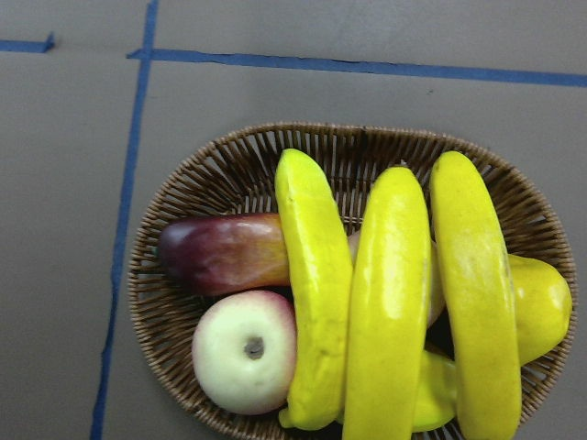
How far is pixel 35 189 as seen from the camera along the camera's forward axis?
36.5cm

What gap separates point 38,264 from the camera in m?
0.361

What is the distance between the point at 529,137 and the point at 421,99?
90mm

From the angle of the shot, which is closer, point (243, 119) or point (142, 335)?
point (142, 335)

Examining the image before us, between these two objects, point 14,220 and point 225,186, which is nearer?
point 225,186

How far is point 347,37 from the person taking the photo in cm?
35.2

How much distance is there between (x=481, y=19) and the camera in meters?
0.345

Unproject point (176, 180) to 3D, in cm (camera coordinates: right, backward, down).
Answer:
(-8.6, -31.0, -2.8)

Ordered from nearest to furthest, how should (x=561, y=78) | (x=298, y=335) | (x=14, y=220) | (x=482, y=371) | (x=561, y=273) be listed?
(x=482, y=371)
(x=298, y=335)
(x=561, y=273)
(x=561, y=78)
(x=14, y=220)

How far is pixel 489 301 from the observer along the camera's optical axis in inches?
8.91

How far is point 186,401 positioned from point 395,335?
16.8 cm

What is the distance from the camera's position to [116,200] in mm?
359

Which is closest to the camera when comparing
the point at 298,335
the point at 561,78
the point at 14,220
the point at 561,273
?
the point at 298,335

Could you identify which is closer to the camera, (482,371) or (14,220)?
(482,371)

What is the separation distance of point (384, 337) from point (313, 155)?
15.3cm

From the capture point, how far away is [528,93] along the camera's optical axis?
339 mm

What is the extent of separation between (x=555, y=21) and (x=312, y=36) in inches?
7.73

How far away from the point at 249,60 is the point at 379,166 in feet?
0.470

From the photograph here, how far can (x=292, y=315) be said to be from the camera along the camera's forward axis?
27.6 centimetres

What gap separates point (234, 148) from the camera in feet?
1.021

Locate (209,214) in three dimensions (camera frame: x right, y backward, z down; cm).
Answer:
(-6.7, -33.6, -0.4)

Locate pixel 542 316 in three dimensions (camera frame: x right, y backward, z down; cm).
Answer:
(14.7, -25.1, 5.8)
